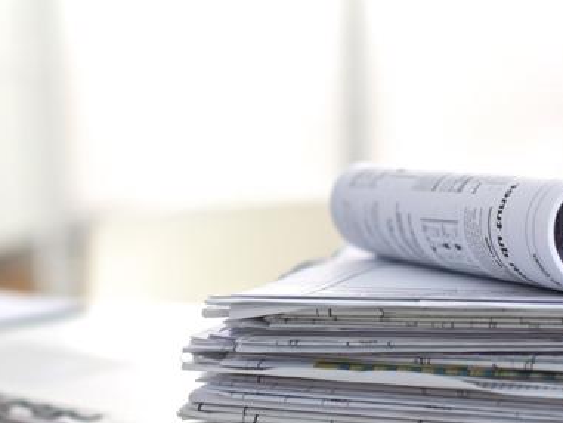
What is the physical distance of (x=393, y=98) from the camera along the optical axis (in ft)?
12.6

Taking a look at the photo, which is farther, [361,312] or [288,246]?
[288,246]

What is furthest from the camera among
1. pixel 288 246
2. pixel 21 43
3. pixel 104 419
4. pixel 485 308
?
pixel 21 43

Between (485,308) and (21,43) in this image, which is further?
(21,43)

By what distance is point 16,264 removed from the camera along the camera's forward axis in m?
3.82

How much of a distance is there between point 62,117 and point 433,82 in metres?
1.01

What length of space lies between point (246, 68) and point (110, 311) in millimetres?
2599

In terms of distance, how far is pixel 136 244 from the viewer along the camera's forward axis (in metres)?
2.19

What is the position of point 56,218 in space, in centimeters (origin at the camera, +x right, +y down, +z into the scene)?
(-62, 2, 385)

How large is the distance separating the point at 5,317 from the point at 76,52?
2.55m

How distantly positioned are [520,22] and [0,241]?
1.47 meters

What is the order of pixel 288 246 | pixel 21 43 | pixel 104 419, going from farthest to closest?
pixel 21 43 > pixel 288 246 > pixel 104 419

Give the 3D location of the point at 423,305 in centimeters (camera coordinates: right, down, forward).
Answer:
(6, 4, 61)

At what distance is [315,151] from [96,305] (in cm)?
257

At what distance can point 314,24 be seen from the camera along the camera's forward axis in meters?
3.89

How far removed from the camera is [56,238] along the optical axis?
385 centimetres

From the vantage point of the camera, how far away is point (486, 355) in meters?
0.61

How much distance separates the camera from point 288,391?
0.66 metres

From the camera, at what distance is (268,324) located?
0.66 meters

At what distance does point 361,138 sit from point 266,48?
14.3 inches

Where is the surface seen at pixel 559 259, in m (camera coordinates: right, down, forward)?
(0.12, 0.02, 0.60)

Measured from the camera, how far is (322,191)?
3876 mm
